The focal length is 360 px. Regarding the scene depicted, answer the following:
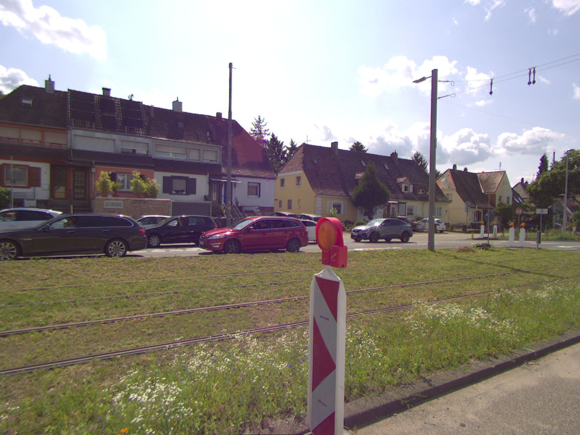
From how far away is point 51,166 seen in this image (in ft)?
81.8

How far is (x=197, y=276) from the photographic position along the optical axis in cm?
880

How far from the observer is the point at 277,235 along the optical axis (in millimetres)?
14737

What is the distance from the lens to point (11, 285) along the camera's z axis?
7289 mm

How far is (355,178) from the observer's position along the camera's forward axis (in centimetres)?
4306

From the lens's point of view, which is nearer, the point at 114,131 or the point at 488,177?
the point at 114,131

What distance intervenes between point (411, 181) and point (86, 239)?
4406 cm

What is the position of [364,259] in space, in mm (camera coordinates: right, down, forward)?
(2752, 1485, 13488)

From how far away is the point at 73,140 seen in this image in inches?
1030

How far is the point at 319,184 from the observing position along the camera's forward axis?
128 feet

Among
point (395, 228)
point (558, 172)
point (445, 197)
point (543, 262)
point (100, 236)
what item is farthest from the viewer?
point (445, 197)

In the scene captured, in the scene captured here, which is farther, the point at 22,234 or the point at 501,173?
the point at 501,173

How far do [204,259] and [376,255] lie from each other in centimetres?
700

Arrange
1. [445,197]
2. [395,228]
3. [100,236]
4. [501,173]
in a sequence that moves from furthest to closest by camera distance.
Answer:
1. [501,173]
2. [445,197]
3. [395,228]
4. [100,236]

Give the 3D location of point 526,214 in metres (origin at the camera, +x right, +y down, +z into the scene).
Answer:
(43.53, -0.48, 68.47)

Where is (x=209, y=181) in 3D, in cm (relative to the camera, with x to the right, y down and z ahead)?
(-724, -313, 3167)

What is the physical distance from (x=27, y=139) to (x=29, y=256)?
60.2ft

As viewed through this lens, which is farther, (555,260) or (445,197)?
(445,197)

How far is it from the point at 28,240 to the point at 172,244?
22.3 feet

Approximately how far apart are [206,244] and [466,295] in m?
8.96

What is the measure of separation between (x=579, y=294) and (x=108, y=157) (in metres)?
28.2

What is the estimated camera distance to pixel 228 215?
25664mm

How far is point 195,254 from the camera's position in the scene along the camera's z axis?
38.8 feet
